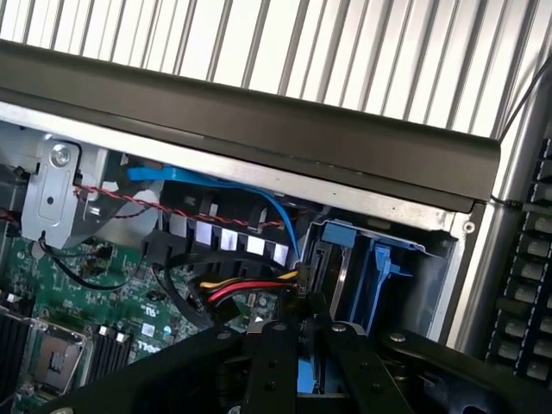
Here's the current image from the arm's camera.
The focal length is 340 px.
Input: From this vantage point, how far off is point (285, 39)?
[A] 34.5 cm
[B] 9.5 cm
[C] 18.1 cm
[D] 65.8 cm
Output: A
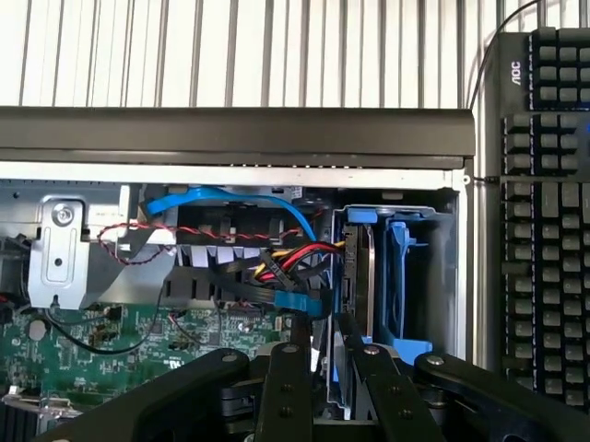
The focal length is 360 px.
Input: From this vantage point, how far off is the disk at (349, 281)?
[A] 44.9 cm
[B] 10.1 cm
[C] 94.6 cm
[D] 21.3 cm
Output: D
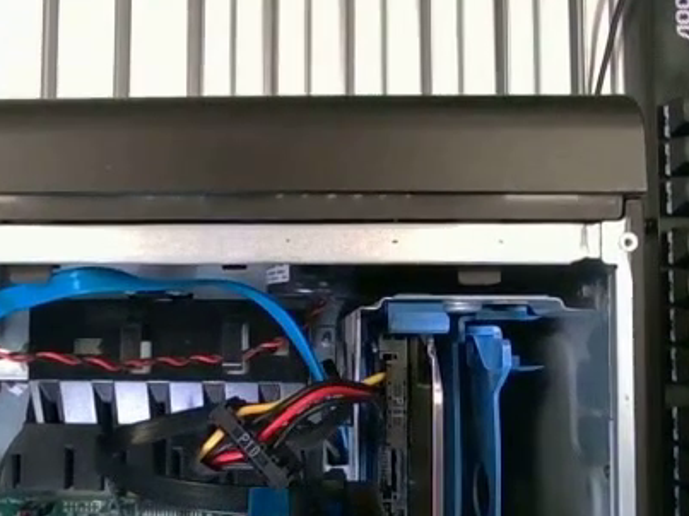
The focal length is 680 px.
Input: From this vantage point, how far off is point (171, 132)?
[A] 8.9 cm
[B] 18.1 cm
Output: B
